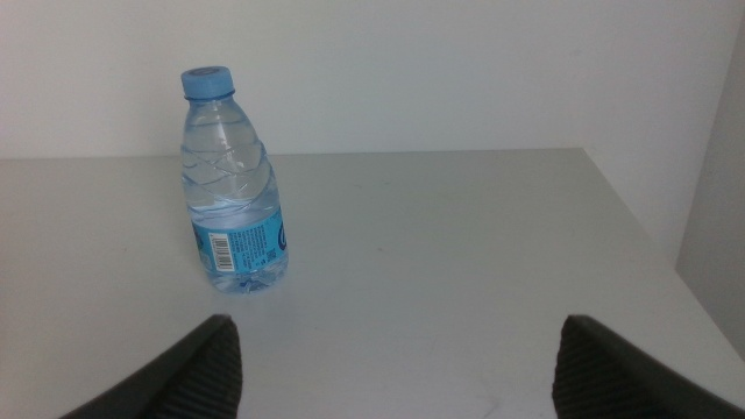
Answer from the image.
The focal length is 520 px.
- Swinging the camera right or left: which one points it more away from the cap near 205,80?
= right
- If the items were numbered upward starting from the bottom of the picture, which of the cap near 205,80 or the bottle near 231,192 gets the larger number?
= the cap
